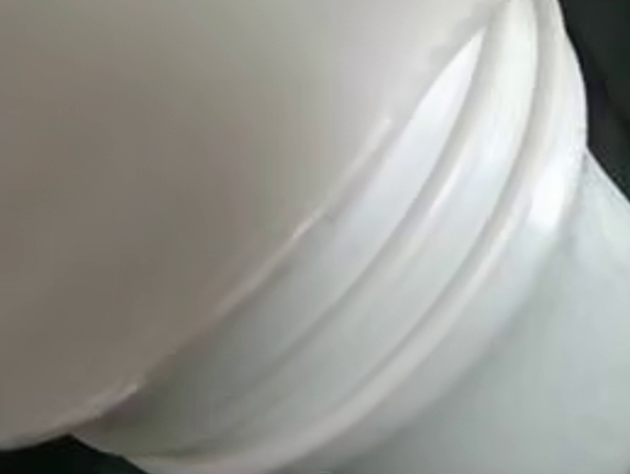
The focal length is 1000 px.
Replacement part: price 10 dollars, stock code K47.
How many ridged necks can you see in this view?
Just one.
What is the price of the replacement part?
10 dollars
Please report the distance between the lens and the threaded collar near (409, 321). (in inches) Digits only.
2.3
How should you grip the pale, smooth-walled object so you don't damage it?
Gently, without squeezing hard.
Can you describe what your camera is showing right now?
I see a close-up of a white, plastic-looking piece with raised curved ridges, like a threaded neck. A large smooth pale surface fills the upper left, and another pale surface extends to the lower right. The background at the corners is very dark.
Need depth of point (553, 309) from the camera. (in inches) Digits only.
2.7
